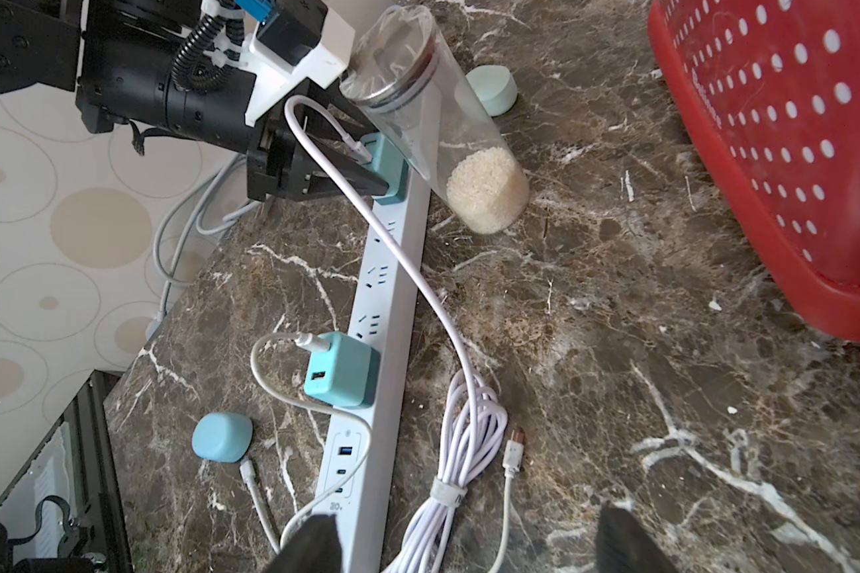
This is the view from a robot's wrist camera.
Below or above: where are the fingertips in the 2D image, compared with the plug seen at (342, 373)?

below

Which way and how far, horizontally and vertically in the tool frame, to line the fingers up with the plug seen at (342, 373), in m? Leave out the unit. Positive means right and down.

(-0.083, 0.093)

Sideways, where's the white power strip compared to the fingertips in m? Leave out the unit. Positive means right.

-0.068

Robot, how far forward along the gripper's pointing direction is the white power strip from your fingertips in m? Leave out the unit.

0.239

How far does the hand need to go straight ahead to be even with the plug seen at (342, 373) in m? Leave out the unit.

0.172

